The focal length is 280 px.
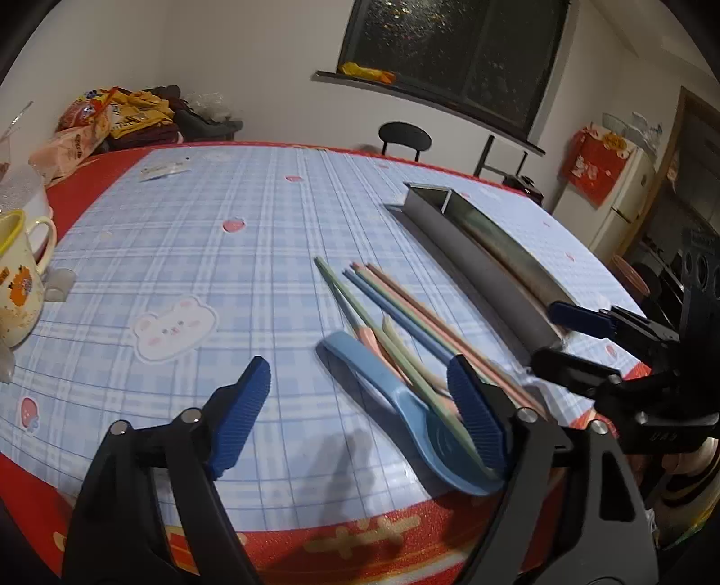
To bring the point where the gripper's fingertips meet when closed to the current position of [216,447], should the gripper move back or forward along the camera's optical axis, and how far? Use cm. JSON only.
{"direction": "back", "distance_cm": 7.0}

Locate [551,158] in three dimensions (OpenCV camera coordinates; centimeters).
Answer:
(141.0, -96.8, 152.4)

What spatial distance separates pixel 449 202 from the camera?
16.02 inches

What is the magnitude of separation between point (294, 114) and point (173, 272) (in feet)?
3.880

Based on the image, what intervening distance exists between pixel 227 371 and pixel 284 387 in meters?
0.038

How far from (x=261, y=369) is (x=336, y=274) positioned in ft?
0.505

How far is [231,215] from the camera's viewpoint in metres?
0.282

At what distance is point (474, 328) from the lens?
0.236m

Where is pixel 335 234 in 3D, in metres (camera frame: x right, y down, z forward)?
(-0.028, -0.060, 0.297)

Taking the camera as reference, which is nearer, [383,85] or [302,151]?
[302,151]

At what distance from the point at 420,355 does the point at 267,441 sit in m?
0.124

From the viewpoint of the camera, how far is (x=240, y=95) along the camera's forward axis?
0.923 metres

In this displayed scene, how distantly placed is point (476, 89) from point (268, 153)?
1504 mm

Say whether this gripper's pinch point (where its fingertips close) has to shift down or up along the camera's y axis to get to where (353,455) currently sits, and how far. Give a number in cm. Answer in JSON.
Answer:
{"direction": "down", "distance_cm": 5.8}

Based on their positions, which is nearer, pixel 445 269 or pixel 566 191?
pixel 445 269

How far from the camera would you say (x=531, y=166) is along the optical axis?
1552 mm

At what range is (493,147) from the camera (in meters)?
1.410

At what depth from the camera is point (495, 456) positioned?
6.6 centimetres

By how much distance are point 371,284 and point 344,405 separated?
0.380 ft

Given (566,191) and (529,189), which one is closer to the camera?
(529,189)

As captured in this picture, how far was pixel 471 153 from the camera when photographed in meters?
1.421

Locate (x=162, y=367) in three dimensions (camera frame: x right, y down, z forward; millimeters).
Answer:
(-127, 50, 139)

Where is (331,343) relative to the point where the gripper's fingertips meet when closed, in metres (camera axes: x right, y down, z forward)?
(-0.019, 0.002, 0.052)

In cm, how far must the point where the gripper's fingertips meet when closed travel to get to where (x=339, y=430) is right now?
5.0

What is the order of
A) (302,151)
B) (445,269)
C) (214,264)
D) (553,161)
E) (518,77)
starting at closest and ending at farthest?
(214,264) < (445,269) < (302,151) < (518,77) < (553,161)

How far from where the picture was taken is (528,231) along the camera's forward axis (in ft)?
1.620

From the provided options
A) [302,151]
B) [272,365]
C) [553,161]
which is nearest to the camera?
[272,365]
